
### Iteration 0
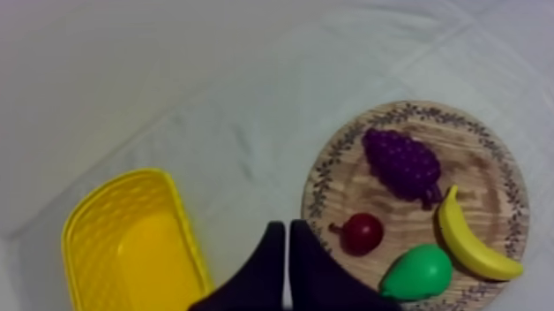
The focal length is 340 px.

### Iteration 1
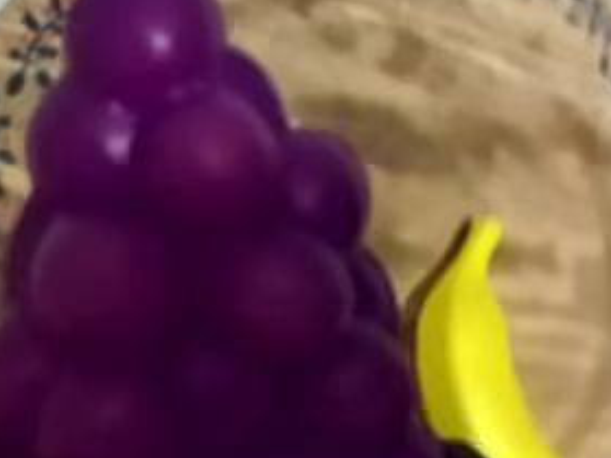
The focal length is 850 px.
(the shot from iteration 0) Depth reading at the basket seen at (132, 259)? 474 mm.
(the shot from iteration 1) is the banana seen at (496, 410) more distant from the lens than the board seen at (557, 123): no
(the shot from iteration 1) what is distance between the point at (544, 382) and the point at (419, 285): 66 mm or so.
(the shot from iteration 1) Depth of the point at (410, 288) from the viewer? Close to 316 mm.
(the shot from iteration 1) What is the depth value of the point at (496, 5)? That's 325 mm.
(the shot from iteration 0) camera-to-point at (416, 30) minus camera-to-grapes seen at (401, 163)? 154 mm more distance.
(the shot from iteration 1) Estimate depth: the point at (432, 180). Estimated at 321 mm.
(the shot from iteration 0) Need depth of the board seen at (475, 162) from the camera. 435 mm or so.
